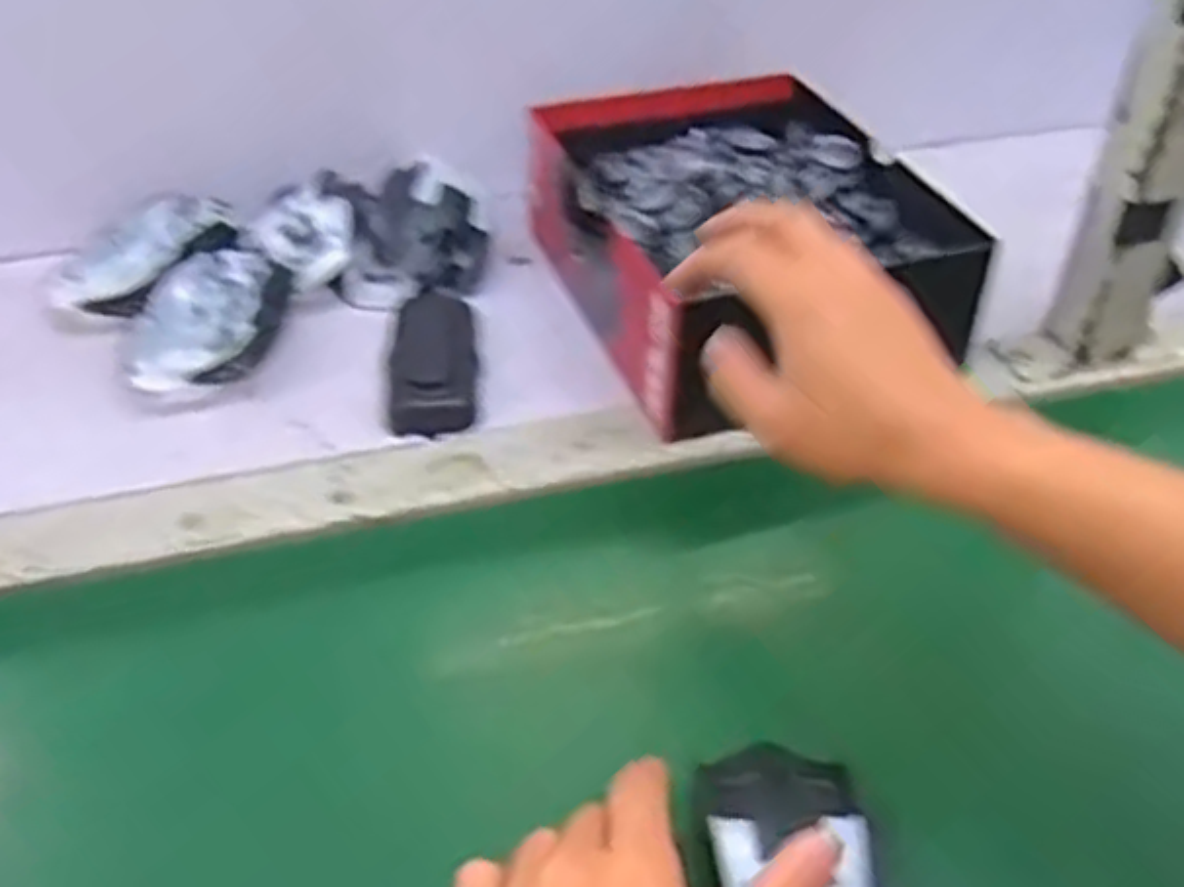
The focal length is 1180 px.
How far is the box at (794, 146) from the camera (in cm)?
69.7
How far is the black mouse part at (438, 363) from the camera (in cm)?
65.4
